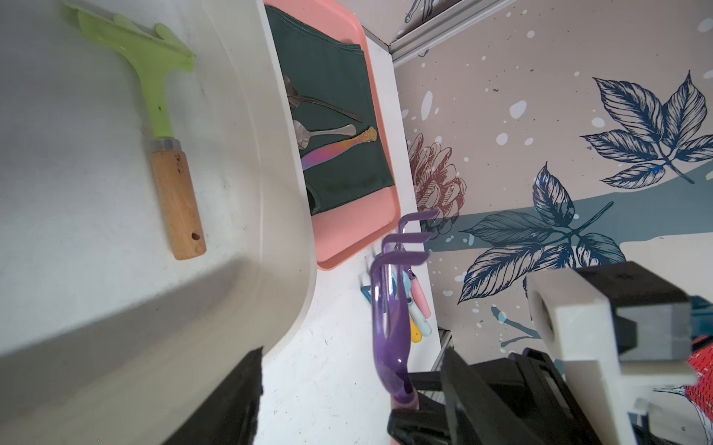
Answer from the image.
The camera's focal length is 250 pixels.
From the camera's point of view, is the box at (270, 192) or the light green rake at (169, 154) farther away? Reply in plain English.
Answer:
Given the light green rake at (169, 154) and the box at (270, 192), the farther one from the lens is the box.
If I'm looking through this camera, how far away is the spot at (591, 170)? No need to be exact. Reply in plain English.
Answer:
The spot at (591, 170) lies at roughly 490 millimetres from the camera.
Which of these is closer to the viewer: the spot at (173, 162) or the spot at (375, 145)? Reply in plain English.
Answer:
When the spot at (173, 162) and the spot at (375, 145) are compared by distance to the camera, the closer is the spot at (173, 162).
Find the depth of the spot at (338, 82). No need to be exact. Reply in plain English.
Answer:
Looking through the camera, the spot at (338, 82) is about 405 millimetres away.
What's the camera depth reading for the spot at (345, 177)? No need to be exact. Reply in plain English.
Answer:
Relative to the camera, the spot at (345, 177) sits at a depth of 390 millimetres.
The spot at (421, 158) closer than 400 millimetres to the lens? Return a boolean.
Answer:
False
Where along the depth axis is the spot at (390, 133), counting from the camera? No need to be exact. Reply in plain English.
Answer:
The camera is separated from the spot at (390, 133) by 553 millimetres.
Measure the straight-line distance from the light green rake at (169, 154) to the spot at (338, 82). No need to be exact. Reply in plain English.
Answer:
Straight-line distance, the light green rake at (169, 154) to the spot at (338, 82): 294 millimetres.
